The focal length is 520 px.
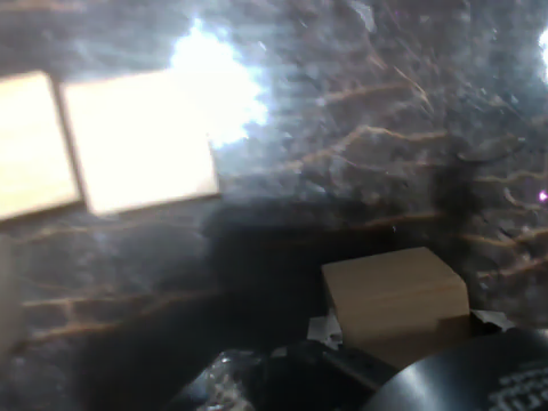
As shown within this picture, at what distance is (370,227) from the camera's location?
25.8 cm

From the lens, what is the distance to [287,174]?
0.252 metres

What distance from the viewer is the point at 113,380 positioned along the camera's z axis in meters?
0.252

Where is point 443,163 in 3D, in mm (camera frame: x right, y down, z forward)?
(87, -21, 259)

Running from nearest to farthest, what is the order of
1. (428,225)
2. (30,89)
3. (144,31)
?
(30,89), (144,31), (428,225)

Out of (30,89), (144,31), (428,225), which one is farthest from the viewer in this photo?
(428,225)

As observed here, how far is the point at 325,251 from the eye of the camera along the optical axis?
0.257 metres

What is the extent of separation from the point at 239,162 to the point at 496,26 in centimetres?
14.6

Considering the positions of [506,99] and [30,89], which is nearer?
[30,89]

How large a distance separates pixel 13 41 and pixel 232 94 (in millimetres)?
96

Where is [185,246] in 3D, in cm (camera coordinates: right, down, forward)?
(-4.2, 1.9, 25.0)

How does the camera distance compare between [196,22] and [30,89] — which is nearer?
[30,89]

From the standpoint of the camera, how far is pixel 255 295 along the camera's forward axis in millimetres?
255

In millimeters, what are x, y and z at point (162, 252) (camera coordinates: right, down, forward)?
(-52, 22, 249)

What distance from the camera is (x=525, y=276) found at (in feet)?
0.884

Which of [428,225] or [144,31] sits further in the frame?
[428,225]

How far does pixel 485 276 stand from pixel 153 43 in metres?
0.202

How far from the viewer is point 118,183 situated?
0.642 feet

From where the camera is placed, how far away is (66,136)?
0.636ft

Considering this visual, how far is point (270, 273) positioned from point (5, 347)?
0.382 ft

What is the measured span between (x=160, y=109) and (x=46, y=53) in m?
0.077

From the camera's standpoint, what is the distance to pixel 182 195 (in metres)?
0.198

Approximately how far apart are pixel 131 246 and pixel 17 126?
0.252ft
